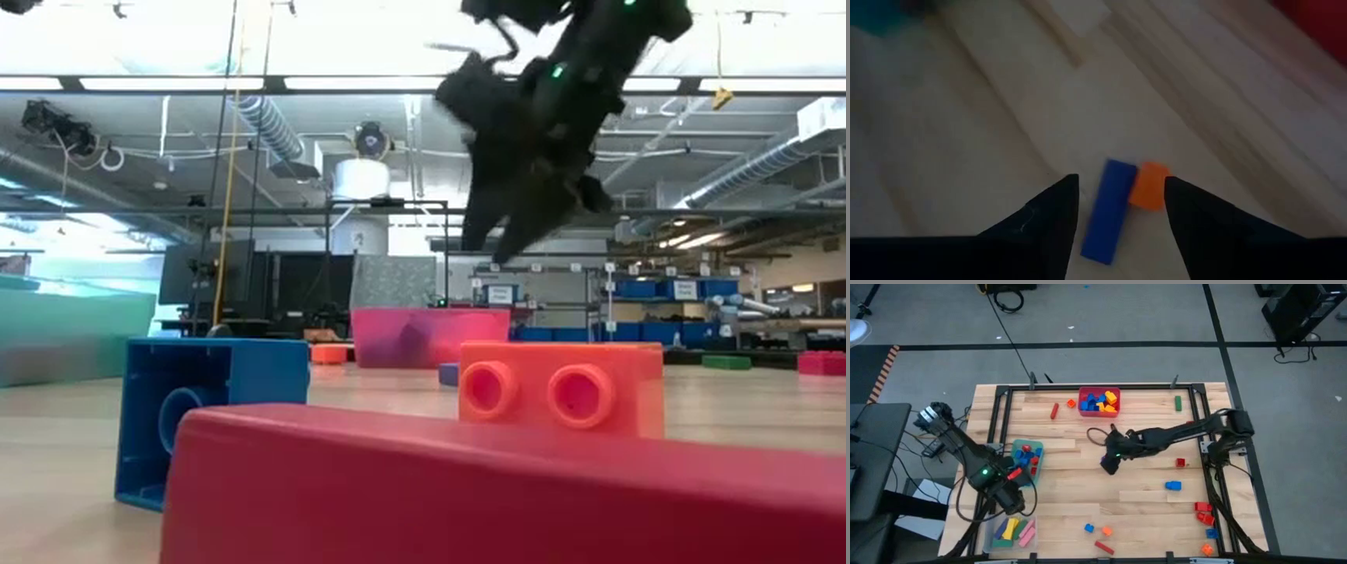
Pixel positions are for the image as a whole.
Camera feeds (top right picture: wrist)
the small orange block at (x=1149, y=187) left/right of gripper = Right
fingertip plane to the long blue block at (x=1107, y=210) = 2.4 inches
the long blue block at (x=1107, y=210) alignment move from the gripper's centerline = Left 0.2 inches and down 2.3 inches
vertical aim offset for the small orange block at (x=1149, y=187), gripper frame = Down 1.3 inches
